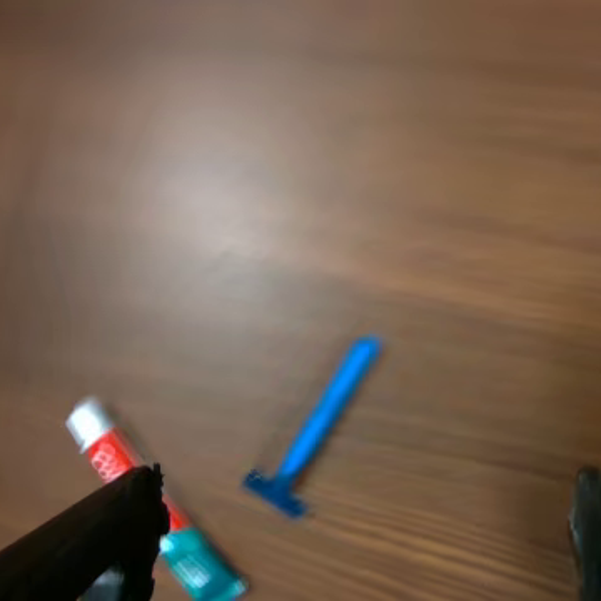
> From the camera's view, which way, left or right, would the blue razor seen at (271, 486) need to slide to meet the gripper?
right
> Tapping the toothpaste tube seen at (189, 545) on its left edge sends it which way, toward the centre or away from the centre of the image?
toward the centre
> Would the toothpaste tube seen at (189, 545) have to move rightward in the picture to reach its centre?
yes
